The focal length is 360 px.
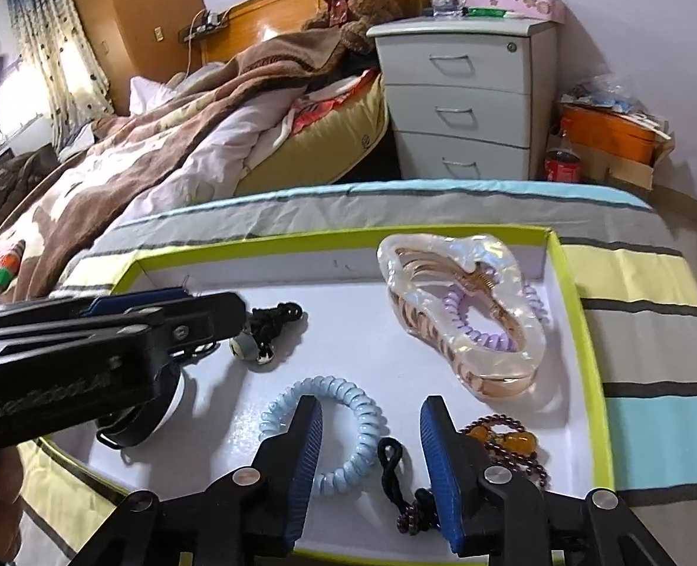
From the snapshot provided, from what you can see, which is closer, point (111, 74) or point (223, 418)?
point (223, 418)

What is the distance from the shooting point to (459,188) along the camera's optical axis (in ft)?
0.840

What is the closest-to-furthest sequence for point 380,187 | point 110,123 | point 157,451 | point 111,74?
point 157,451 < point 380,187 < point 110,123 < point 111,74

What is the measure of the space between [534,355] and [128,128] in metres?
1.617

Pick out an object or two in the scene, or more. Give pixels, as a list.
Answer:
- thin black cord (392, 475)
- pale blue spiral hair coil (325, 431)

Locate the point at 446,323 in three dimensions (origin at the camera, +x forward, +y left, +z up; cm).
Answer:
(13.3, -3.7, -1.5)

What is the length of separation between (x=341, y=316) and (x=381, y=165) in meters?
0.969

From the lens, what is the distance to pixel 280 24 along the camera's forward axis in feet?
4.421

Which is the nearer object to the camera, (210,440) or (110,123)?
(210,440)

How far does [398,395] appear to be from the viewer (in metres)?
0.153

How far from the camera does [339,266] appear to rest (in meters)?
0.208

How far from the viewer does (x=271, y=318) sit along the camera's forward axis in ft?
0.602

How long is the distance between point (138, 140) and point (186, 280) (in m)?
1.217

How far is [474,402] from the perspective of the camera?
5.57 inches

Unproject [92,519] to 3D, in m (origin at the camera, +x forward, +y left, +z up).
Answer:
(0.131, 0.146, -0.125)

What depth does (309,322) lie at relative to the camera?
195 millimetres

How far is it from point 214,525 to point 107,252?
385mm

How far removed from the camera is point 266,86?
2.522 feet
